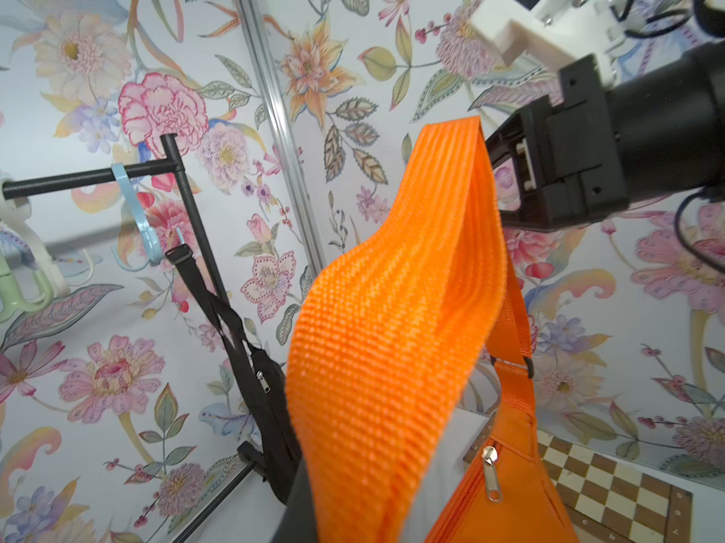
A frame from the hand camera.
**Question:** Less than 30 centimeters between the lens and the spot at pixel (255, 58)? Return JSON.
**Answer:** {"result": false}

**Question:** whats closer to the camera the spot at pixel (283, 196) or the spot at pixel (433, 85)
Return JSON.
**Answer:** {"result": "spot at pixel (433, 85)"}

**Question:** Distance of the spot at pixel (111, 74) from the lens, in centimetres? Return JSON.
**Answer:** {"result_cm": 48.2}

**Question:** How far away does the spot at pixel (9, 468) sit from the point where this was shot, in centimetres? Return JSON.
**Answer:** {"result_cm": 39.4}

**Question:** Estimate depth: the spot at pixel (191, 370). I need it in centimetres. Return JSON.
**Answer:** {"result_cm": 59.6}

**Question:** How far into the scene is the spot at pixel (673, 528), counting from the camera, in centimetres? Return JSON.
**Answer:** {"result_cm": 40.0}

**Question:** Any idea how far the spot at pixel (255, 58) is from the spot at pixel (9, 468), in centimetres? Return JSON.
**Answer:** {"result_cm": 82.6}

